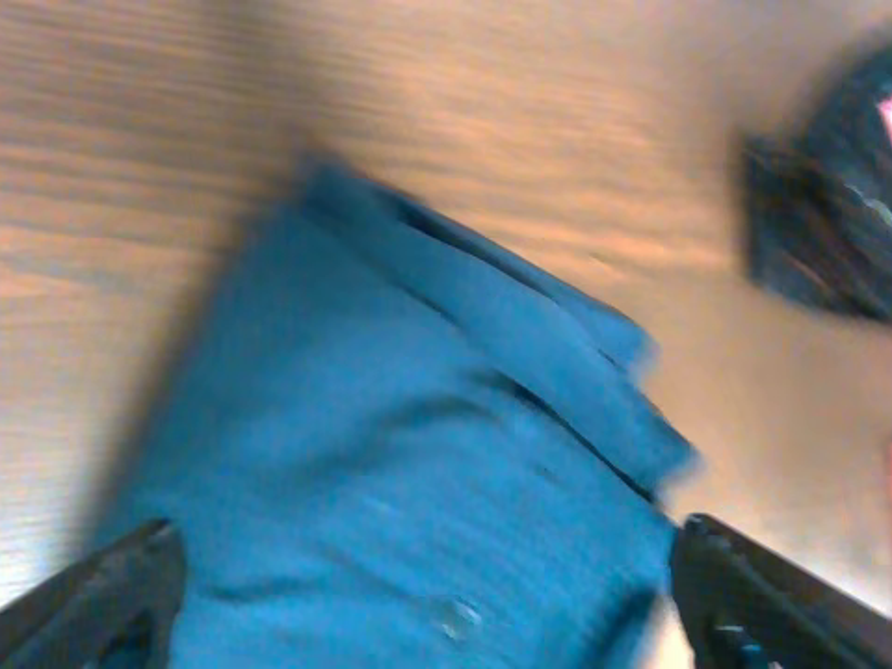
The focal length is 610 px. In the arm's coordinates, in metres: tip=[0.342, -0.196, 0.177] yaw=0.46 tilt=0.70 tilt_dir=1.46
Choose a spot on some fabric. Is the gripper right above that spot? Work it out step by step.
Fabric: at (411, 454)
Where the gripper would land: (253, 457)
Gap right in the picture ≈ 0.073 m
Gap up in the picture ≈ -0.001 m
Picture right, in the arm's axes = (cos(yaw), sin(yaw)) = (cos(0.46), sin(0.46)) = (0.896, 0.444)
Picture up, in the arm's axes = (-sin(yaw), cos(yaw)) = (-0.444, 0.896)
Move = gap right × picture right + gap up × picture up = 0.073 × (0.896, 0.444) + (-0.001) × (-0.444, 0.896) = (0.066, 0.032) m
Goal = tip + move = (0.342, -0.196) + (0.066, 0.032) = (0.408, -0.164) m
Distance to move = √(0.066² + 0.032²) = 0.073 m
Lined up (within 0.02 m)? 0.073 ≥ 0.02, so no
